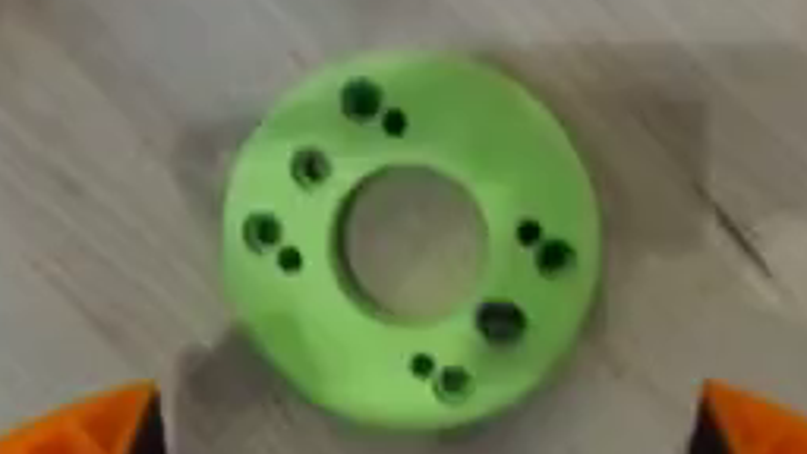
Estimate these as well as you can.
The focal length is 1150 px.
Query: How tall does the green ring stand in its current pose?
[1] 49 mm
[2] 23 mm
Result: [2]
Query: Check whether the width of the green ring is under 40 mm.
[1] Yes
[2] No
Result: [2]
